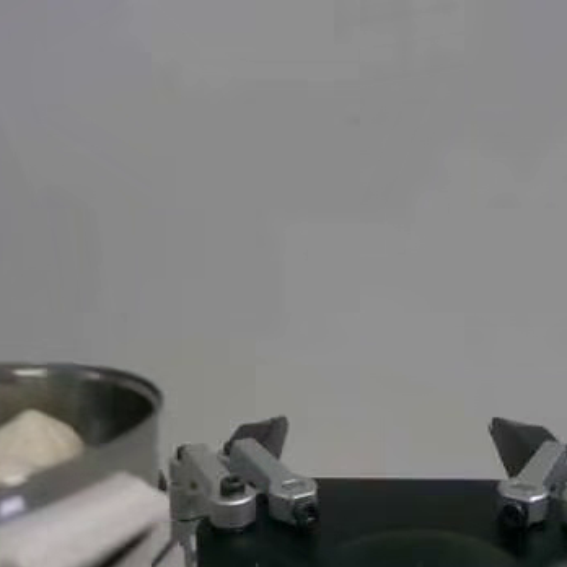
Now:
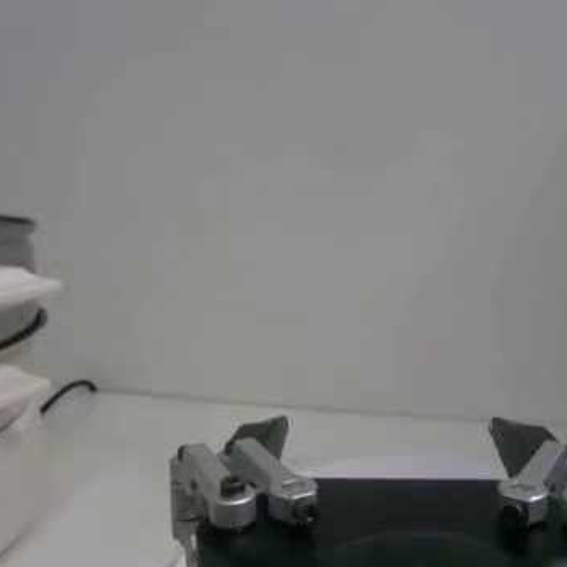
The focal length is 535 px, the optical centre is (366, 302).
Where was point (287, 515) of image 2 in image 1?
on the gripper
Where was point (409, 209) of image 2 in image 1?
[559, 354]
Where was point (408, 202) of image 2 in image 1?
[557, 347]
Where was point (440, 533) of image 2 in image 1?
on the gripper
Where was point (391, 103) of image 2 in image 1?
[538, 237]
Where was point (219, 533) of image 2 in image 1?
on the gripper
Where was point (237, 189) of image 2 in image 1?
[365, 325]
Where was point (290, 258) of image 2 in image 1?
[420, 401]
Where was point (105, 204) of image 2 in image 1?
[235, 334]
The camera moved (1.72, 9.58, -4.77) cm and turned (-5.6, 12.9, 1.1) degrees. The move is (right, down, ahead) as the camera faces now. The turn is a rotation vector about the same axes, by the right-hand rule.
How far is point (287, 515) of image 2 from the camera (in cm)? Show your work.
In image 1: it moves with the camera, so can't triangulate
Depth by eye: about 14.1 cm
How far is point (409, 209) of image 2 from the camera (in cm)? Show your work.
In image 1: (559, 354)
Lens distortion: small
Without the rotation = (559, 354) rotated by (5.6, -12.9, -1.1) degrees = (431, 298)
Parallax in y = 298 - 209 = 89 px
Pixels from centre = 298 - 302 = -4 px
Depth = (focal length * move down - pixels from centre * move ahead) / parallax = (535 * 9.58 - (-4) * (-4.77)) / 89 = (5125.3 - 19.08) / 89 = 5106.22 / 89 = 57.4 cm
